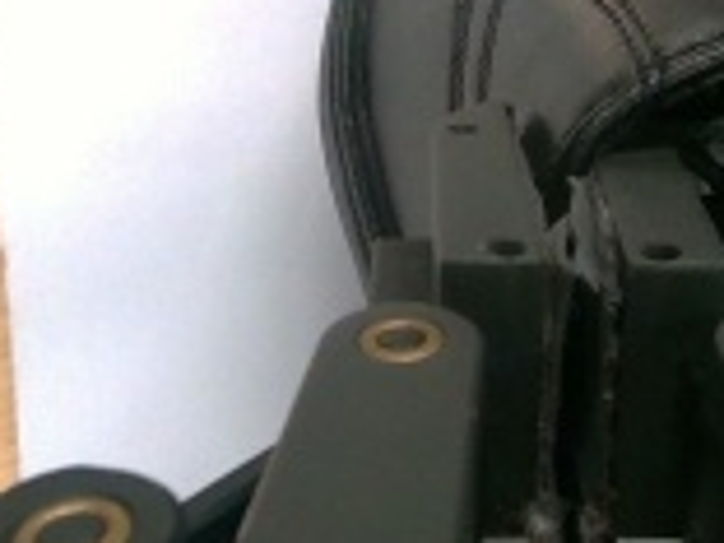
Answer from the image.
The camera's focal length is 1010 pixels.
Let me check the distance from the point at (x=34, y=160) to the point at (x=693, y=350). [mm]
They're about 203 mm apart.
Please compare the point at (x=239, y=350) and the point at (x=693, y=350) and say which is nearer to the camera.
I'd say the point at (x=693, y=350).
Camera-to-point at (x=34, y=160) range in mm?
Its depth is about 253 mm.
nearer the camera? the point at (x=624, y=424) or the point at (x=62, y=420)
Pretty sure it's the point at (x=624, y=424).
Give the depth of the point at (x=215, y=331) relative to the camera. [mm]
229 mm or so.
